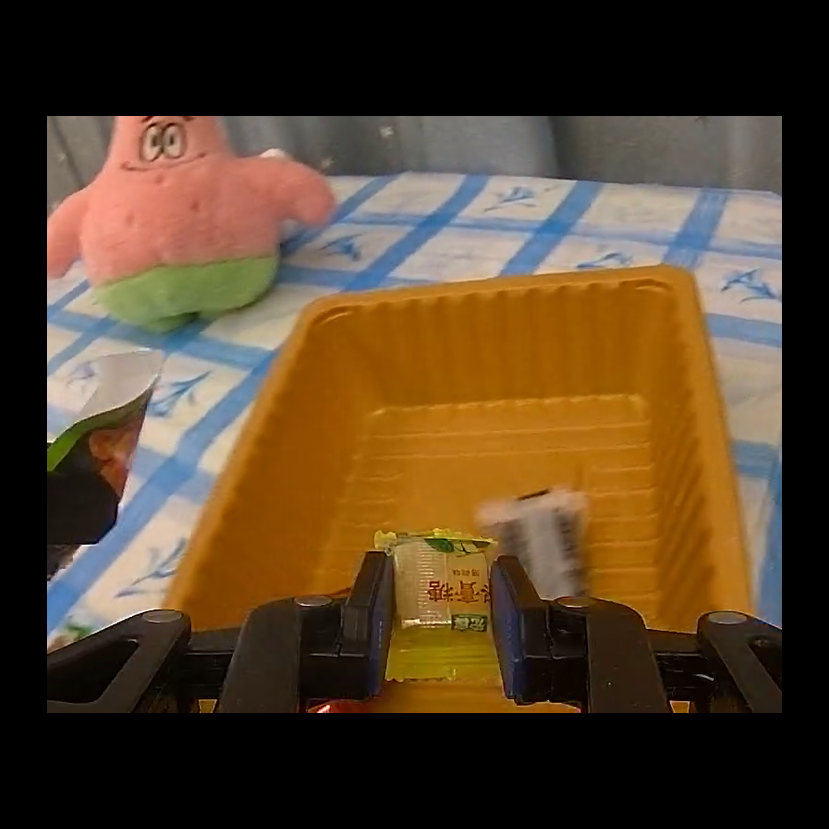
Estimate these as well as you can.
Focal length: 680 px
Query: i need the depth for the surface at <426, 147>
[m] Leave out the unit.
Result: 0.707
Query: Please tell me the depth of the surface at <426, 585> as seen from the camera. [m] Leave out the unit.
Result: 0.139
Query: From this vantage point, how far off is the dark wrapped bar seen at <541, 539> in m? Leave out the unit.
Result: 0.285
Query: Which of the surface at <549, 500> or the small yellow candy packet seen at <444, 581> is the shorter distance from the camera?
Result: small yellow candy packet seen at <444, 581>
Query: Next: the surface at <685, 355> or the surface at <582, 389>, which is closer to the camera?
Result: surface at <685, 355>
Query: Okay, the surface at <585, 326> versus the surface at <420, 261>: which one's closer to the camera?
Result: surface at <585, 326>
